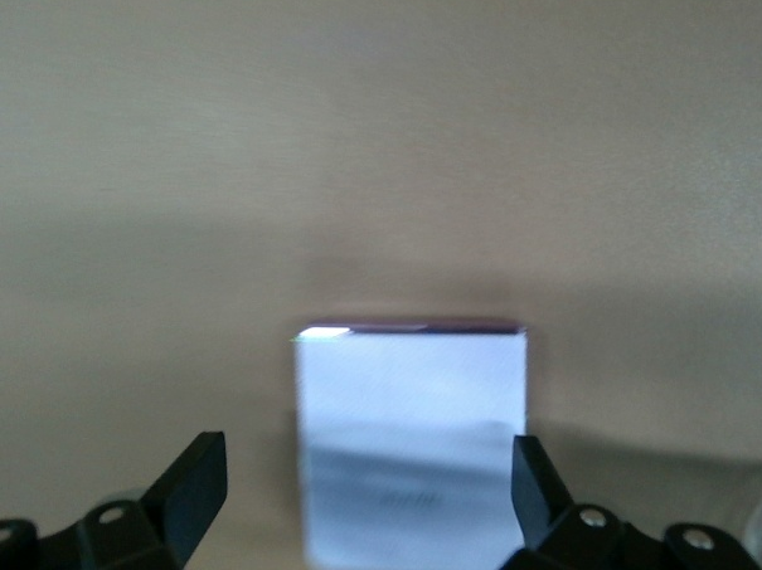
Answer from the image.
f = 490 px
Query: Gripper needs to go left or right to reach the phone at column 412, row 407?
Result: right
